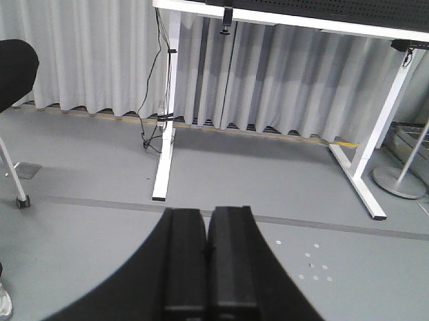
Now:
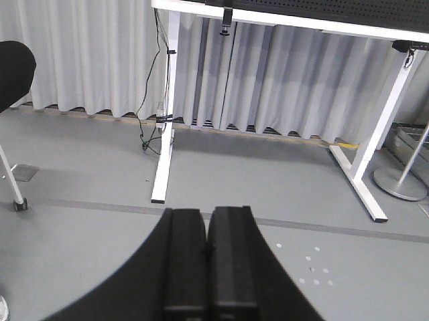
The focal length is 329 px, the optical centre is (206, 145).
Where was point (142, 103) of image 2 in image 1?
[143, 102]
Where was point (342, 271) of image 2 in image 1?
[341, 267]
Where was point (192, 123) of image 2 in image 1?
[193, 122]
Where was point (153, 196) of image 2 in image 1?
[154, 194]
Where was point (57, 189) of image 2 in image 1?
[59, 187]
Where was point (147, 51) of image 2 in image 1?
[148, 51]
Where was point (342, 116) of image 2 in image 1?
[341, 115]
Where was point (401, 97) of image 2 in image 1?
[401, 96]
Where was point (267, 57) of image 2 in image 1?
[267, 57]
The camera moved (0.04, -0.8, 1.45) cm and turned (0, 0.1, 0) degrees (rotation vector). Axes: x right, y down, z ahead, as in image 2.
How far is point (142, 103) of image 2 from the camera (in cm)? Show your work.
Same point in image 1: (143, 102)
Lens distortion: small
Corrected for the turn = (143, 102) rotated by (0, -0.1, 0) degrees = (142, 102)
Parallax in y = 102 − 103 = -1 px, too small to triangulate
Depth by eye ≈ 202.0 cm
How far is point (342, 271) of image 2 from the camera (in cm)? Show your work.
Same point in image 1: (341, 267)
Lens distortion: small
Corrected for the turn = (341, 267) rotated by (0, -0.1, 0) degrees = (340, 267)
Parallax in y = 267 − 271 = -4 px, too small to triangulate
Depth by eye ≈ 128.3 cm
